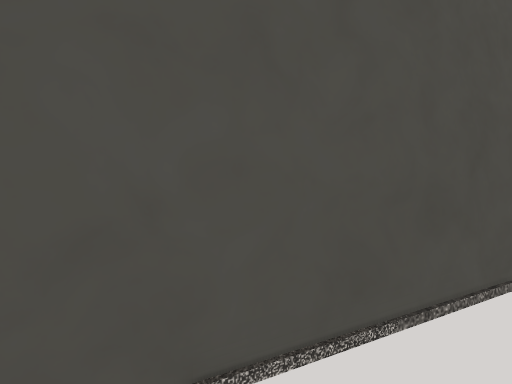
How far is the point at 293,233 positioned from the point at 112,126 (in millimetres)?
726

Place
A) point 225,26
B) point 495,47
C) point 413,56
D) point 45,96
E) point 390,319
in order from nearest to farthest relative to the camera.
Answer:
point 45,96
point 225,26
point 390,319
point 413,56
point 495,47

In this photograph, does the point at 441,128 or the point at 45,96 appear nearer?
the point at 45,96

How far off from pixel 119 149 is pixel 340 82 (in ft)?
3.039

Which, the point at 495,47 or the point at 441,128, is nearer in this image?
the point at 441,128

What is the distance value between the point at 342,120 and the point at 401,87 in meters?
0.429

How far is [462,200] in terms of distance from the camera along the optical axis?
1.052 m

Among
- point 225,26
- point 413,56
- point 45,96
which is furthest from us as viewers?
point 413,56

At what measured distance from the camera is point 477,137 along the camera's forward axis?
1.113m

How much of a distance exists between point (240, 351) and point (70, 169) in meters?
0.818

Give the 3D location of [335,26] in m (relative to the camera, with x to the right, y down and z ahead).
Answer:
(0.362, -0.753, 0.842)

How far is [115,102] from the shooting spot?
1.922ft

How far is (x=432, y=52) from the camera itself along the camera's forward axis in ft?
3.362

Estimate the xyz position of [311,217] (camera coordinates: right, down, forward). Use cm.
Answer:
(23.1, 10.6, 77.1)

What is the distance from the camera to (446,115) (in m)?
1.039

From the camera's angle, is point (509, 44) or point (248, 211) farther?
point (509, 44)

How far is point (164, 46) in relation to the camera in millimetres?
633

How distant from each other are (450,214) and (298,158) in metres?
0.967

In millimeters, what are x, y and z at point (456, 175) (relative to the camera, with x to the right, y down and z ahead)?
(1132, -93, 1045)

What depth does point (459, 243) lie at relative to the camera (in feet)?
3.383

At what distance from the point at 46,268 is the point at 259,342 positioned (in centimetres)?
71.6

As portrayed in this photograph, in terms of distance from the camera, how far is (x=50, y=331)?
1.708 feet

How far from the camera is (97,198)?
1.847 ft
